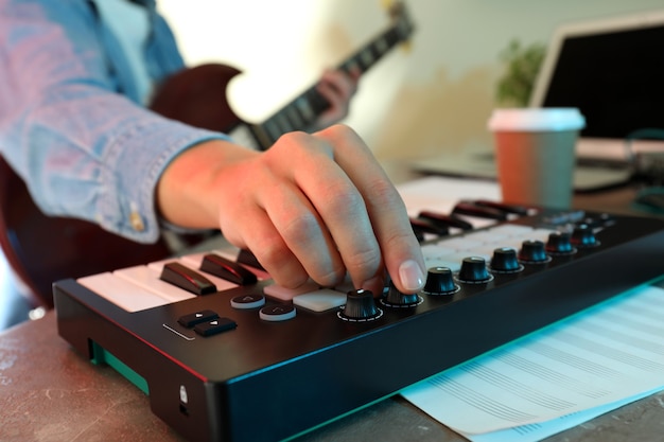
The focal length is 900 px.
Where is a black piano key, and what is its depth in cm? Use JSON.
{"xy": [187, 279], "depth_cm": 55.0}
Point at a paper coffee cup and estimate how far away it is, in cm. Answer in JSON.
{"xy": [536, 154], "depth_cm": 83.3}
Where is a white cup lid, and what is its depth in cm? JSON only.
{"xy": [537, 119], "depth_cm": 81.6}
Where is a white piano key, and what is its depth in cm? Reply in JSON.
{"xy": [122, 292], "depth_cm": 54.1}
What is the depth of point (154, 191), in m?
0.713
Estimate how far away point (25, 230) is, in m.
1.003
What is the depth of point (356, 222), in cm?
49.9
